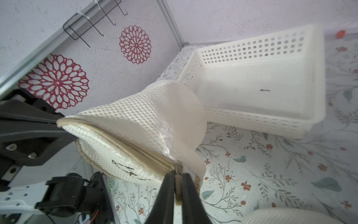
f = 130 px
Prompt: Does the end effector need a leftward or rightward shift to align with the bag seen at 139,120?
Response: I'd say left.

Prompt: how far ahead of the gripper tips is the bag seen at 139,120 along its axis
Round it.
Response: It's 4 centimetres.

